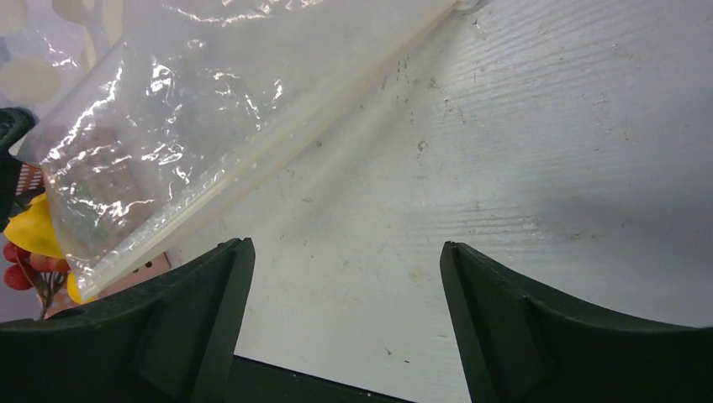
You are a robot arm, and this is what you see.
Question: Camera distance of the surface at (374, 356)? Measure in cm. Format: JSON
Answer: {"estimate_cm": 27.2}

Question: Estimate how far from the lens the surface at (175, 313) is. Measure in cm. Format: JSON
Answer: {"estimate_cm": 8.4}

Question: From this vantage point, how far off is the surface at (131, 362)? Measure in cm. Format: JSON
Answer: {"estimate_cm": 6.8}

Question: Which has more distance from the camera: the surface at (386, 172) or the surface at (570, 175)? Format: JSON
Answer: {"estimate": "surface at (386, 172)"}

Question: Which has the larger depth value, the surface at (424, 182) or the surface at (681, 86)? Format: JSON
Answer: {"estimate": "surface at (424, 182)"}

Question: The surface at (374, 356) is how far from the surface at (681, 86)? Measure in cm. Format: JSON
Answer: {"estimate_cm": 23.6}

